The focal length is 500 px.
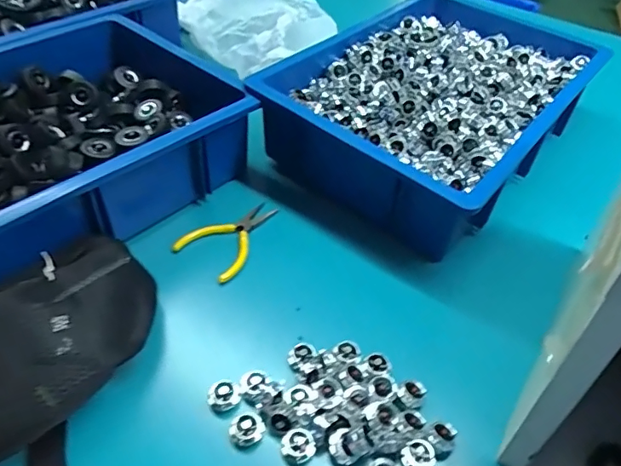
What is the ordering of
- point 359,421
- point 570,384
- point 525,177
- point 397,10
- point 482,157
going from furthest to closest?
point 397,10
point 525,177
point 482,157
point 359,421
point 570,384

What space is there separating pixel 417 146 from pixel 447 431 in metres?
0.333

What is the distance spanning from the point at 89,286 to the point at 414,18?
0.613 m

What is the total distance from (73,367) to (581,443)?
0.415m

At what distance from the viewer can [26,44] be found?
2.112 feet

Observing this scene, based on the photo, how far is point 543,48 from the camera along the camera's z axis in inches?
29.47

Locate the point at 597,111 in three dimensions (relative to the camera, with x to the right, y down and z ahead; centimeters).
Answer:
(43.5, -18.5, 74.4)

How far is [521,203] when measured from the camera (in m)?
0.659

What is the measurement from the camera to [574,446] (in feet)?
1.351

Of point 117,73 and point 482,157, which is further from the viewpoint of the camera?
point 117,73

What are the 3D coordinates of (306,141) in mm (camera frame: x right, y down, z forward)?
(-5, -109, 602)

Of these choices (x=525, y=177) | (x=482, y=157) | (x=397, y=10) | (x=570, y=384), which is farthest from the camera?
(x=397, y=10)

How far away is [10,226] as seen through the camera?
0.435 meters

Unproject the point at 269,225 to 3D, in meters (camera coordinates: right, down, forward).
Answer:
(-0.048, -0.009, 0.598)

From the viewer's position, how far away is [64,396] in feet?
1.283

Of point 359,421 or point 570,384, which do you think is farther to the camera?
point 359,421

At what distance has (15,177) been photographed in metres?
0.538

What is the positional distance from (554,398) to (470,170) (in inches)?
11.97

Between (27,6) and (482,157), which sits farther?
(27,6)

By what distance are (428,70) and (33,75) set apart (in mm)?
497

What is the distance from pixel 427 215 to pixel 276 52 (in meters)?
0.373

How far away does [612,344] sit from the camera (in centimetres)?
28.1

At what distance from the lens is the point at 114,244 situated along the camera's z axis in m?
0.483
